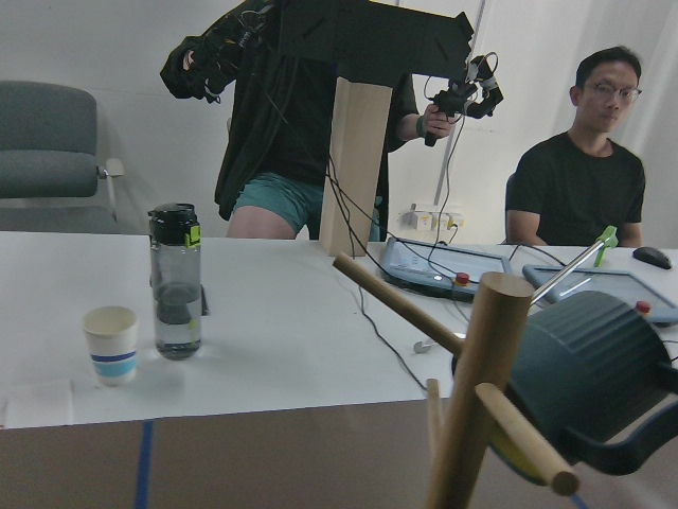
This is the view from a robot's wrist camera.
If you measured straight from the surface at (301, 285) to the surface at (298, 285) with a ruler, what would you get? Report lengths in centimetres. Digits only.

0.6

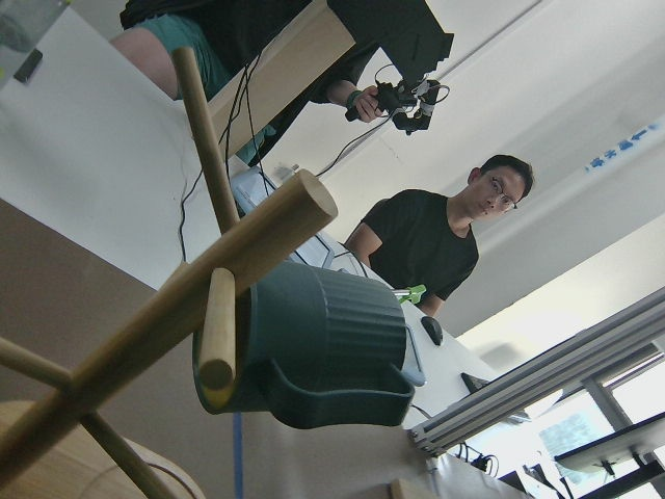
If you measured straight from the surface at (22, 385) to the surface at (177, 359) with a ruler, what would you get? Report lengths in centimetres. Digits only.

16.0

